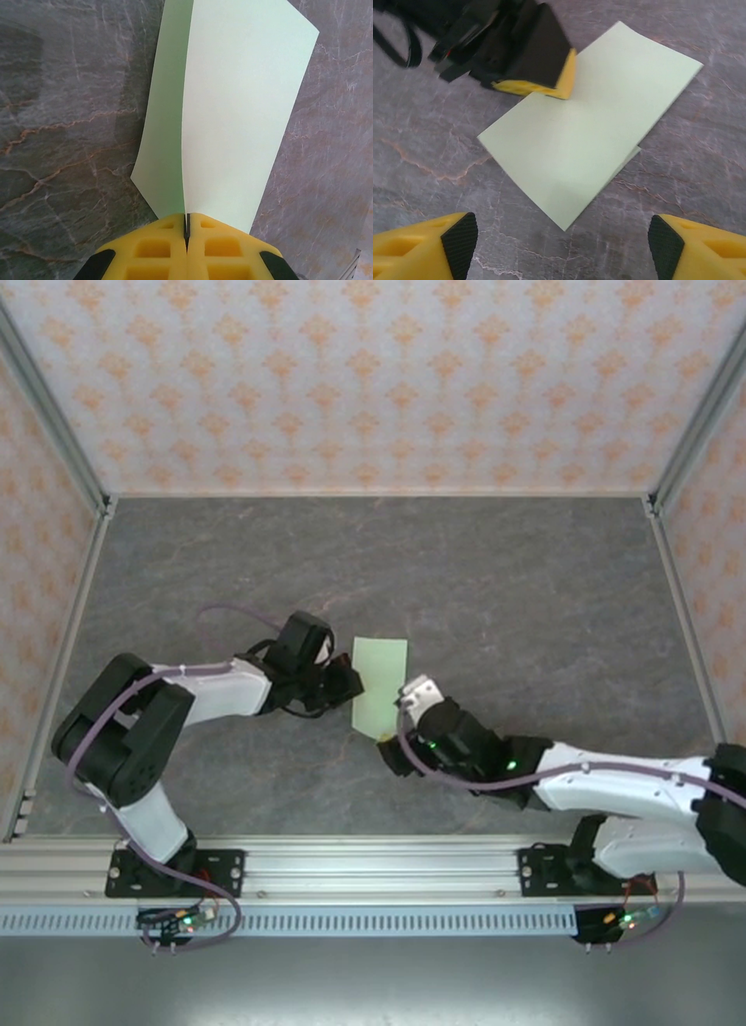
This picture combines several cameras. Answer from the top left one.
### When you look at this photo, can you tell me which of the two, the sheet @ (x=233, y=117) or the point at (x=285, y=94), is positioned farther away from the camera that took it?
The point at (x=285, y=94).

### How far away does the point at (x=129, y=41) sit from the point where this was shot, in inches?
3.1in.

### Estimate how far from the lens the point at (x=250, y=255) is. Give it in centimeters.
6.1cm.

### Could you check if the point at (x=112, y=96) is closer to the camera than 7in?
Yep.

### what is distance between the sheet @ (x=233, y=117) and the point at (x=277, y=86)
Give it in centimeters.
4.7cm.

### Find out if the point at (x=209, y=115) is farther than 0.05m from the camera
Yep.

